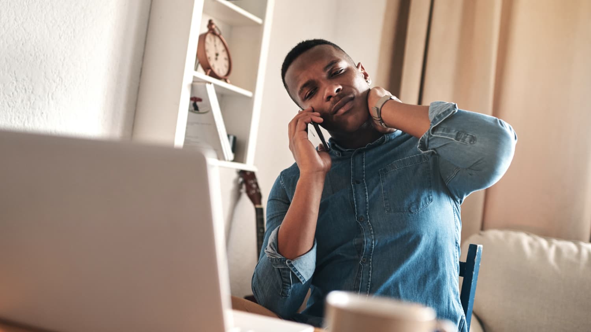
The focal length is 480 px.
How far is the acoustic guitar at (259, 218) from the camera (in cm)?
213.1
